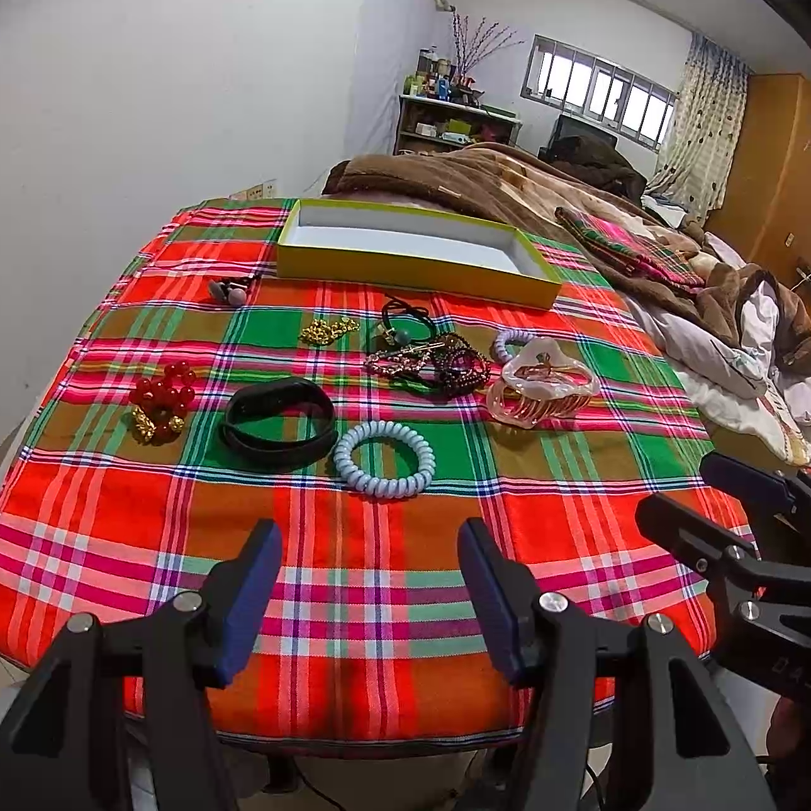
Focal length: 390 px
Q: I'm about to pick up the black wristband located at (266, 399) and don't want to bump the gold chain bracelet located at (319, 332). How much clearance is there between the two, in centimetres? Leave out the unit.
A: 5.7
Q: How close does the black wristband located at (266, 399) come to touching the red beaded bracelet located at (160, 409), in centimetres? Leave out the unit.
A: 2.4
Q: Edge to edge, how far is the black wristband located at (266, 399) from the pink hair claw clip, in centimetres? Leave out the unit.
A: 10.0
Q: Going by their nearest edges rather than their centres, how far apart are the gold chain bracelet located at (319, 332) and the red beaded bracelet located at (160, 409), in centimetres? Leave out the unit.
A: 8.9
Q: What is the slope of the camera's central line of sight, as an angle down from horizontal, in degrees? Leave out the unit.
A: 45
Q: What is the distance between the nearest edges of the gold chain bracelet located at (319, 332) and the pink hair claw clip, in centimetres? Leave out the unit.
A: 11.2
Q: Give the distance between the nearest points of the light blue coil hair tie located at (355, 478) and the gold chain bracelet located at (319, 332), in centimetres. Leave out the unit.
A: 8.4
